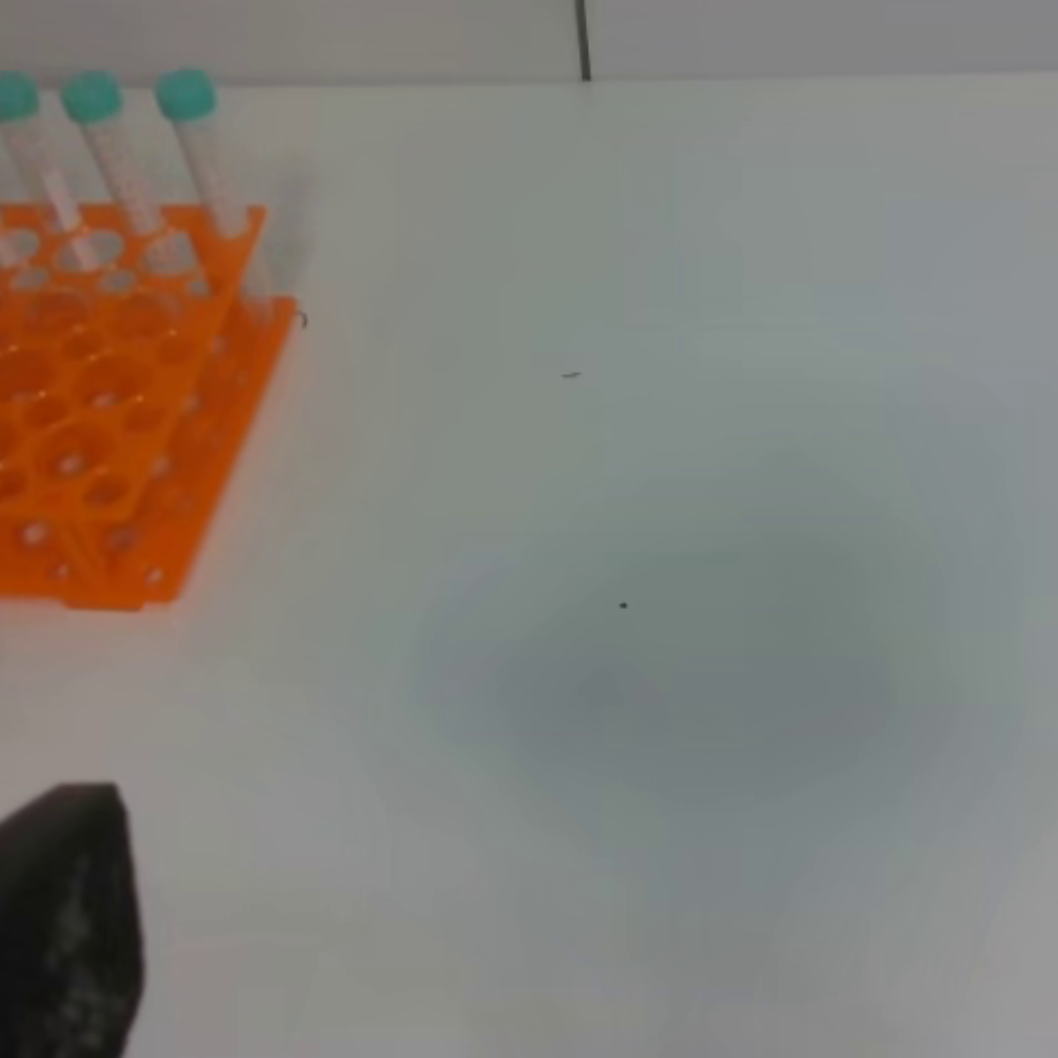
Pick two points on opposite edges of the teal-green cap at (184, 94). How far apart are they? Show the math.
Real size ≈ 1.9 cm
Edge pixels: (157, 94), (214, 94)
Size in the image = 214 - 157 = 57 px
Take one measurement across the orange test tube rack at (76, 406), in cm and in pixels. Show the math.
Real size ≈ 15.1 cm
Edge pixels: (96, 206), (96, 607)
Size in the image = 607 - 206 = 401 px
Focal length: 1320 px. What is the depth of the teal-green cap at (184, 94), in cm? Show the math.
Distance from the camera = focal length × real size / size in the image = 1320 × 1.9 / 57 = 44.0 cm
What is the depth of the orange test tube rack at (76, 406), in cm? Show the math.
Distance from the camera = focal length × real size / size in the image = 1320 × 15.1 / 401 = 49.7 cm
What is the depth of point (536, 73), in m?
0.729
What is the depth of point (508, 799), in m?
0.426
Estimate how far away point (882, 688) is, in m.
0.446
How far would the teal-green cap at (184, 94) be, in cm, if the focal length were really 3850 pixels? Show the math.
Distance from the camera = focal length × real size / size in the image = 3850 × 1.9 / 57 = 128.3 cm
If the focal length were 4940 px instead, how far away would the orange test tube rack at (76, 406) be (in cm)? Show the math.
Distance from the camera = focal length × real size / size in the image = 4940 × 15.1 / 401 = 186.0 cm
